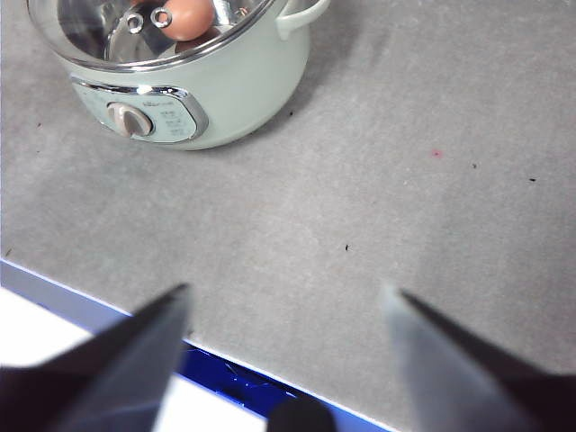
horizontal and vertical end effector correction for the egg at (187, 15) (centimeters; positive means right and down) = [-10, -11]
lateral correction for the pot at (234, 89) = left
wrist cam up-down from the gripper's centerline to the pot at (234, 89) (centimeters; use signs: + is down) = -5
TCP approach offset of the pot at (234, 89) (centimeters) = 26
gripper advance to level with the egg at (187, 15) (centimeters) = 31
